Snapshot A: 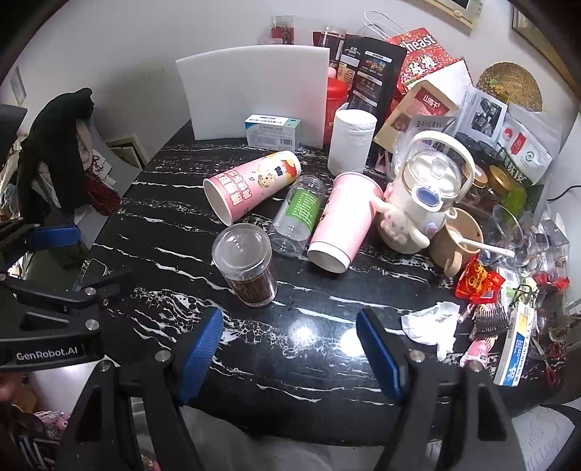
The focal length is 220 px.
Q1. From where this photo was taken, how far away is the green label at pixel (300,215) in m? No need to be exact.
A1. Approx. 0.31 m.

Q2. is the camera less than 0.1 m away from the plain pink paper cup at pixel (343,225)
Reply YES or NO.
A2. NO.

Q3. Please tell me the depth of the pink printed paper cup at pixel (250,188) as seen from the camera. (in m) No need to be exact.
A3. Approx. 0.34 m.

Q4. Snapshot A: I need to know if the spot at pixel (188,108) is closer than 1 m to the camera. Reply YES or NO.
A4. YES.

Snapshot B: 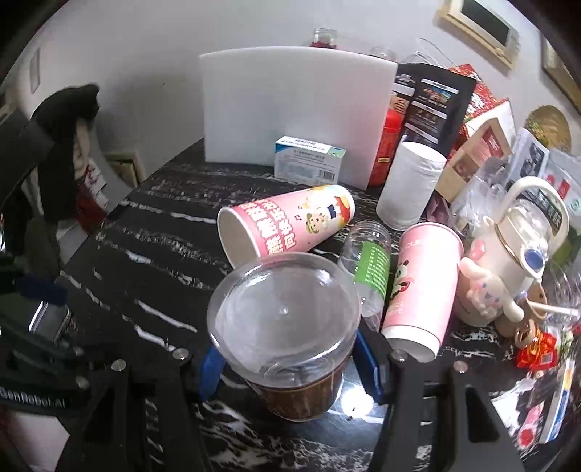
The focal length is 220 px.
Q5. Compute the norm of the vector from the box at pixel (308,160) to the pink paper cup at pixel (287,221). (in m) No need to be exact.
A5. Approx. 0.19 m.

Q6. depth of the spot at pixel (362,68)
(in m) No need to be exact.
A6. Approx. 0.24 m.

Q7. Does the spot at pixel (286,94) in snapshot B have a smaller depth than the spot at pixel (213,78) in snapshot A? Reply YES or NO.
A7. YES.

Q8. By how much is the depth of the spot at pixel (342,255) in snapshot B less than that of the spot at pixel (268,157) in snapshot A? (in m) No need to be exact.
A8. 0.13 m.

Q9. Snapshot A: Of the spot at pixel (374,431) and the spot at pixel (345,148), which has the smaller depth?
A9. The spot at pixel (374,431).

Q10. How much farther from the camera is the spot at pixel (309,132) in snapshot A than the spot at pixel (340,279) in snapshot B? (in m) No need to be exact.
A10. 0.37 m.

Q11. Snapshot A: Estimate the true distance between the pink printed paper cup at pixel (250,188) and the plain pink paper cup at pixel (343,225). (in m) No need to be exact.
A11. Approx. 0.15 m.

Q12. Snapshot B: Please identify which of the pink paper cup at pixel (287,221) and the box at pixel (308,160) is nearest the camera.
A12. The pink paper cup.

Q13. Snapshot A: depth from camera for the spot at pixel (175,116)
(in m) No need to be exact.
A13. Approx. 0.71 m.

